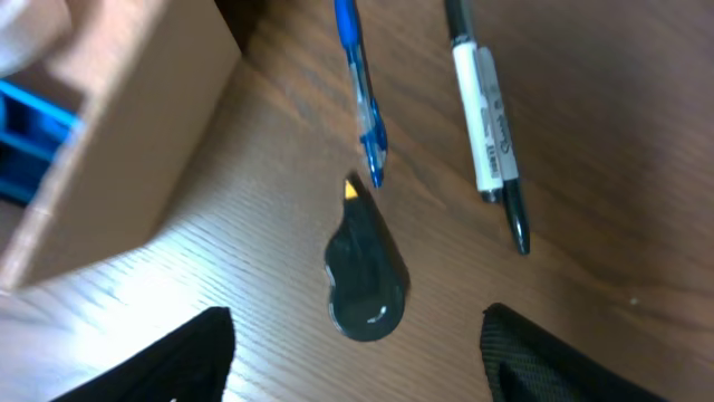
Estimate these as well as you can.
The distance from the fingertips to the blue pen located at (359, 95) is 16.8 cm.
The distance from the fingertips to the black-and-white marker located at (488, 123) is 17.4 cm.
